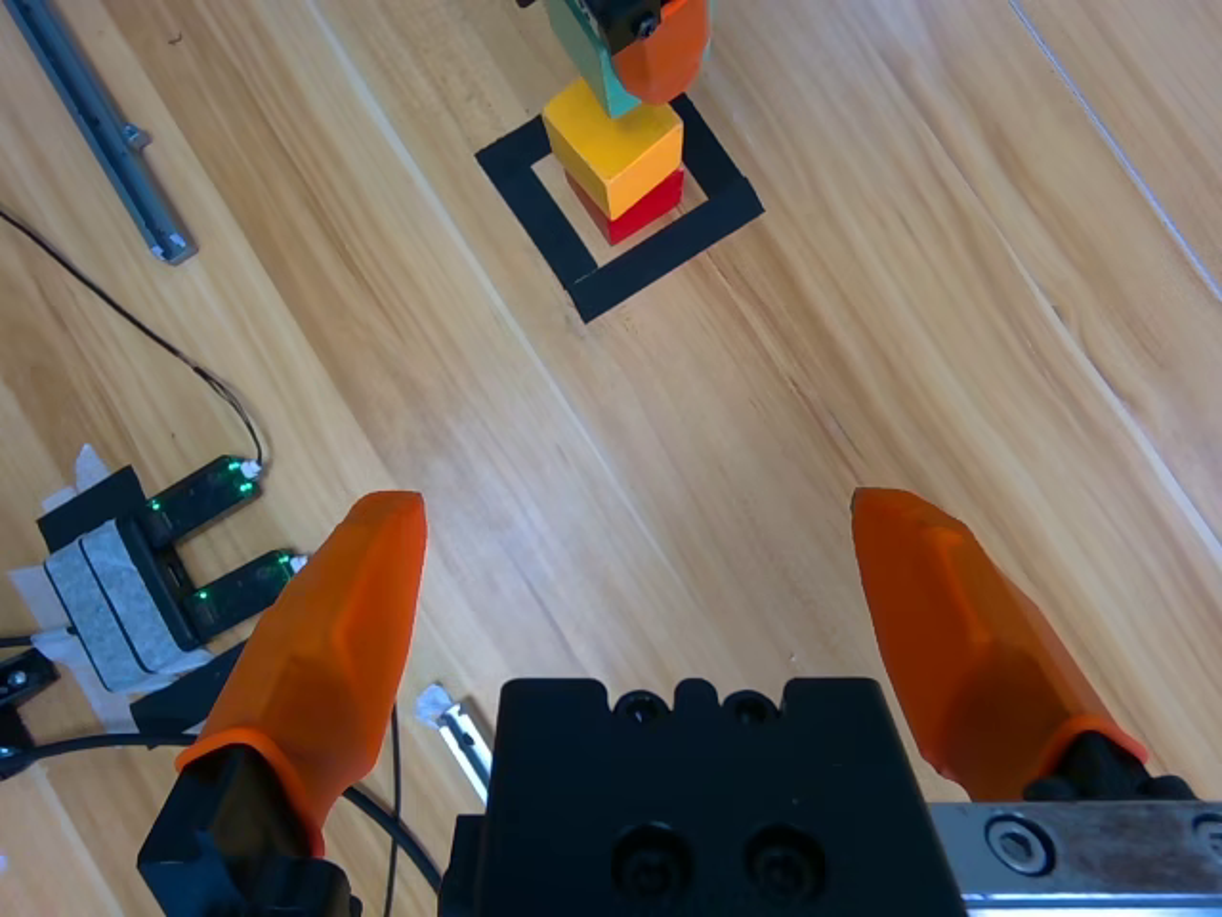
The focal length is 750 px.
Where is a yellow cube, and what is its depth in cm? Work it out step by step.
Location: (617, 157)
Opposite edges: (573, 82), (656, 185)
Apparent size = √((656 - 573)² + (185 - 82)²) = 132 px
Physical size ≈ 5.1 cm
Depth = focal length · physical size / apparent size = 750 · 5.1 / 132 = 29.0 cm
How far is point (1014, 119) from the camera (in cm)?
35.4
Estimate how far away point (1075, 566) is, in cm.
34.5
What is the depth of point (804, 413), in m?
0.354
